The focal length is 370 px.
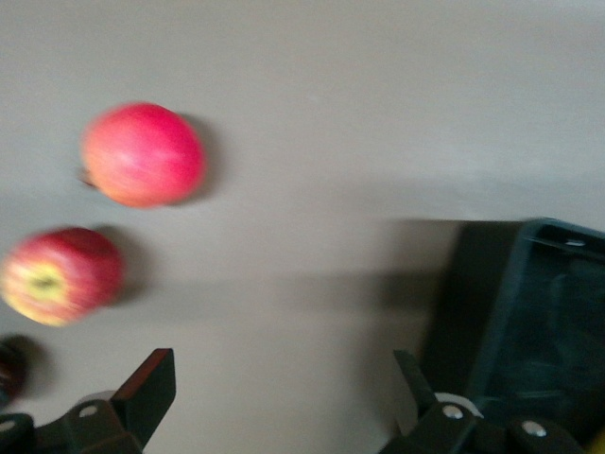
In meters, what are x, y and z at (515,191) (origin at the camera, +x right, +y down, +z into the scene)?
(0.183, -0.034, 0.316)

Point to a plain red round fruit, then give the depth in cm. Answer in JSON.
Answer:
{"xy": [143, 154], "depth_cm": 23.4}

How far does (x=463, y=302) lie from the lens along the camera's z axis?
275 mm

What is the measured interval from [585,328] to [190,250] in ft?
1.18

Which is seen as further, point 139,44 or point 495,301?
point 139,44

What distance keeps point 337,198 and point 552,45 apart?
0.722 ft

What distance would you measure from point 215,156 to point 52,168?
0.444 ft

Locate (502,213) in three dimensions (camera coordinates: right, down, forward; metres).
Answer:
(0.172, -0.016, 0.318)

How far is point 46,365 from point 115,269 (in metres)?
0.13

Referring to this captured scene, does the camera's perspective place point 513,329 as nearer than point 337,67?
No

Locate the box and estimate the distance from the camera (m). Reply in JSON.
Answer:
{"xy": [529, 313], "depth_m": 0.327}

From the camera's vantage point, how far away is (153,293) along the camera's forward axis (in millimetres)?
316

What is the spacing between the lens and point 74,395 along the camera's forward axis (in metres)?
0.32

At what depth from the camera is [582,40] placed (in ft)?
1.00

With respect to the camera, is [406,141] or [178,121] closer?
[178,121]

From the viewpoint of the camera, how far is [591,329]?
331 mm

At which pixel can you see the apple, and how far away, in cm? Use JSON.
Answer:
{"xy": [60, 274], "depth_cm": 24.8}

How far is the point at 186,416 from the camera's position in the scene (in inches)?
12.97

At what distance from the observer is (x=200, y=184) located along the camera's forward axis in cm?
30.7

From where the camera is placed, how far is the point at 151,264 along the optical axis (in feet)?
1.03
